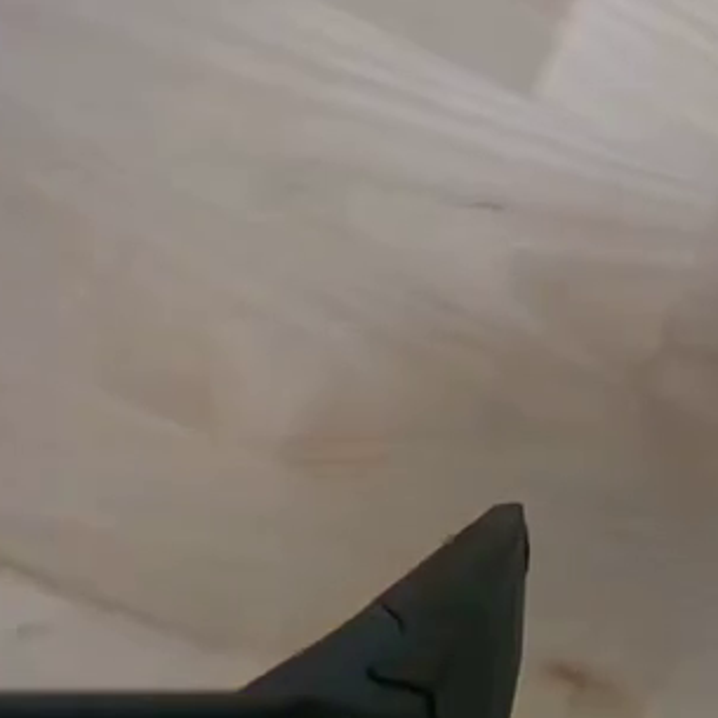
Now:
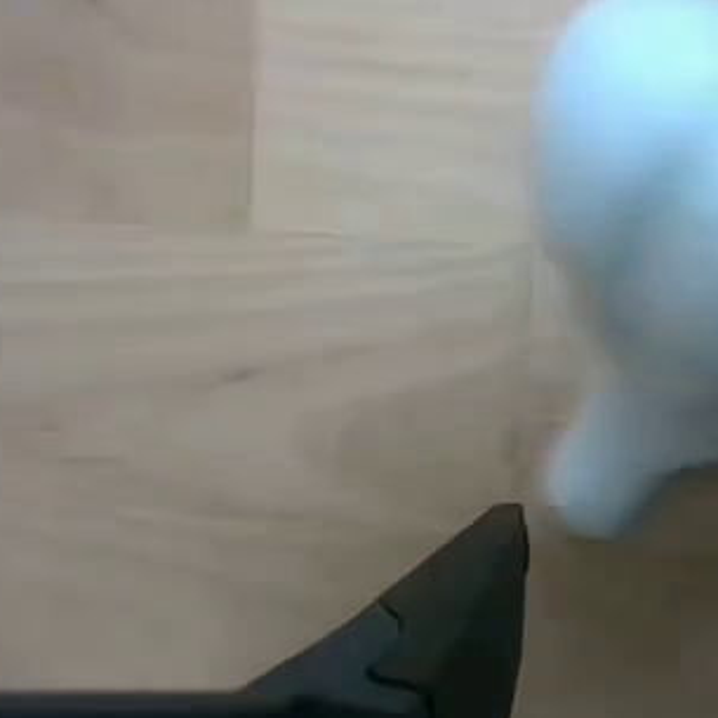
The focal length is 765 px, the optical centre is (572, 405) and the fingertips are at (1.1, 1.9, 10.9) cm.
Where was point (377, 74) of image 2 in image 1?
[680, 21]
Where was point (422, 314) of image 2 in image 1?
[639, 210]
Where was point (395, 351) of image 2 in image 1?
[610, 229]
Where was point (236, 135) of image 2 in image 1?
[553, 19]
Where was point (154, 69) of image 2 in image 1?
out of view
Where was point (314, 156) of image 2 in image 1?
[607, 61]
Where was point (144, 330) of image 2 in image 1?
[419, 141]
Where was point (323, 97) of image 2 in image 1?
[632, 20]
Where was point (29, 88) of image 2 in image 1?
out of view
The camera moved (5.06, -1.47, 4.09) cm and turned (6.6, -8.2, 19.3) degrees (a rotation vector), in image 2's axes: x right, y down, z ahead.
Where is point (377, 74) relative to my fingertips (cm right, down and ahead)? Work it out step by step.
Same point in image 1: (680, 21)
Lens distortion: small
Corrected for the turn = (680, 21) rotated by (-6.6, 8.2, -19.3) degrees = (668, 87)
Shift in x = 668 − 377 = 291 px
Pixels from centre = 668 − 572 = 96 px
Depth = (focal length × move right − pixels from centre × move ahead) / shift = (765 × 5.06 − 96 × 4.09) / 291 = (3870.9 − 392.64) / 291 = 3478.26 / 291 = 12.0 cm
Right of the camera = (x − centre x) × depth / focal length = (377 − 572) × 12.0 / 765 = -3.1 cm
Down from the camera = (y − centre y) × depth / focal length = (74 − 405) × 12.0 / 765 = -5.2 cm
Offset = (right, down, depth) − fingertips = (-3.1, -5.2, 12.0) − (1.1, 1.9, 10.9) = (-4.2, -7.1, 1.1) cm
Between the fingers? no
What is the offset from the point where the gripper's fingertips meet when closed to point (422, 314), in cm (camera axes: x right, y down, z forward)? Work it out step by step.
Same point in image 1: (639, 210)
Lens distortion: small
Corrected for the turn = (639, 210) rotated by (-6.6, 8.2, -19.3) degrees = (693, 268)
Shift in x = 693 − 422 = 271 px
Pixels from centre = 693 − 572 = 121 px
Depth = (focal length × move right − pixels from centre × move ahead) / shift = (765 × 5.06 − 121 × 4.09) / 271 = (3870.9 − 494.89) / 271 = 3376.01 / 271 = 12.5 cm
Right of the camera = (x − centre x) × depth / focal length = (422 − 572) × 12.5 / 765 = -2.5 cm
Down from the camera = (y − centre y) × depth / focal length = (314 − 405) × 12.5 / 765 = -1.5 cm
Offset = (right, down, depth) − fingertips = (-2.5, -1.5, 12.5) − (1.1, 1.9, 10.9) = (-3.6, -3.4, 1.6) cm
Between the fingers? no
